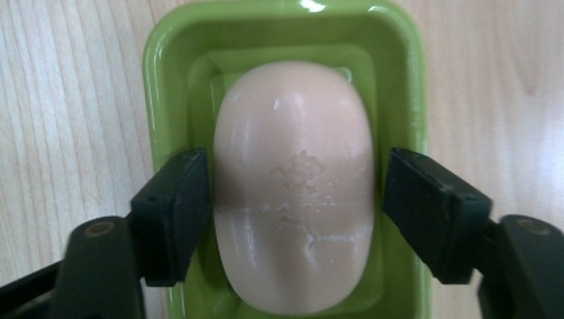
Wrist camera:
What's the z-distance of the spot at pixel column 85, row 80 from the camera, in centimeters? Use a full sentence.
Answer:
The spot at pixel column 85, row 80 appears at a camera distance of 12.5 centimetres.
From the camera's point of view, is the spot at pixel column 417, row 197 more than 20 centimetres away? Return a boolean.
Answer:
false
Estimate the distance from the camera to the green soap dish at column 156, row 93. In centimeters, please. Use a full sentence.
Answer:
The camera depth at the green soap dish at column 156, row 93 is 9.3 centimetres.
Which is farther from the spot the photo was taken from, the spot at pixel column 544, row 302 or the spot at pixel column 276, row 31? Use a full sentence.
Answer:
When the spot at pixel column 544, row 302 and the spot at pixel column 276, row 31 are compared by camera distance, the farther is the spot at pixel column 276, row 31.
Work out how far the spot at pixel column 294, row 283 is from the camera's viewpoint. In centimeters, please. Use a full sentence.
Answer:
From where the picture was taken, the spot at pixel column 294, row 283 is about 8.5 centimetres away.
